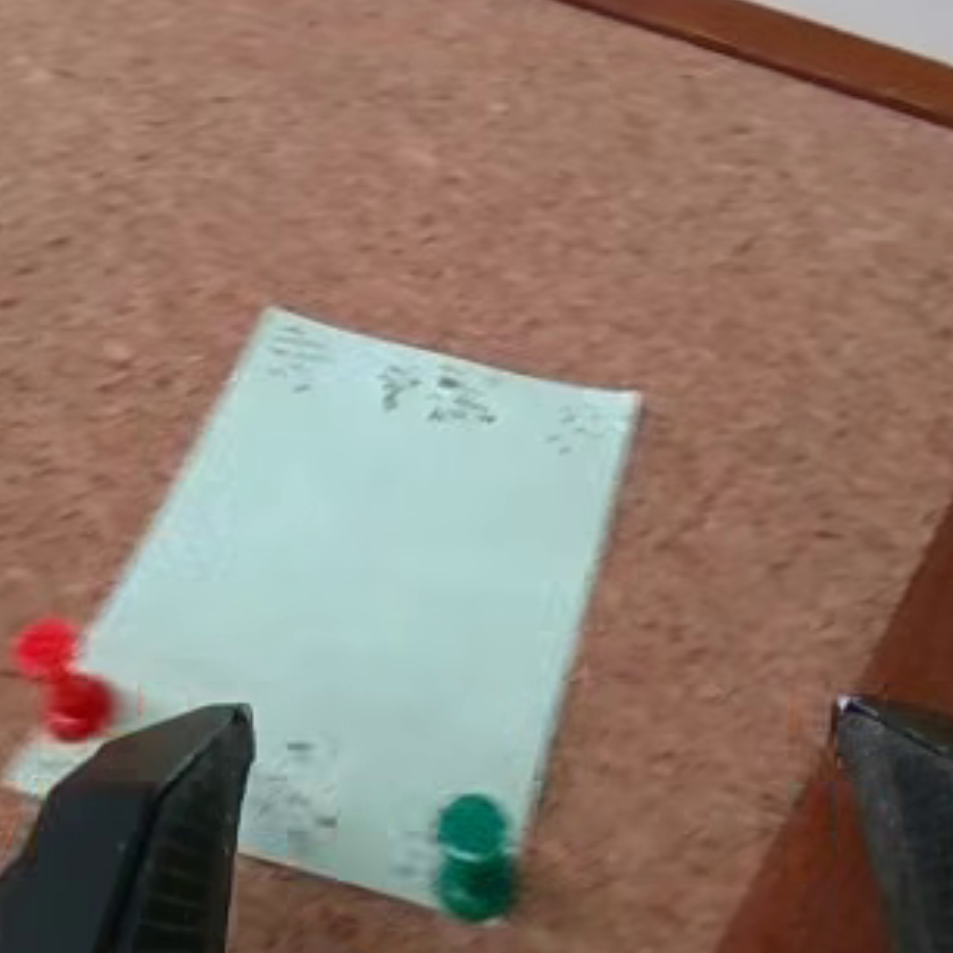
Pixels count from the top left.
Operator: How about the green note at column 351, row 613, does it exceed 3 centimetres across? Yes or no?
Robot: Yes
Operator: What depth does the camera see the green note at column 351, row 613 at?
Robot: ~13.6 centimetres
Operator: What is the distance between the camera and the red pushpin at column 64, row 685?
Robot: ~12.2 centimetres
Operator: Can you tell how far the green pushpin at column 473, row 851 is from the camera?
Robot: ~11.3 centimetres
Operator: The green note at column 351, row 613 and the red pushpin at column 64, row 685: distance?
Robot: ~3.2 centimetres
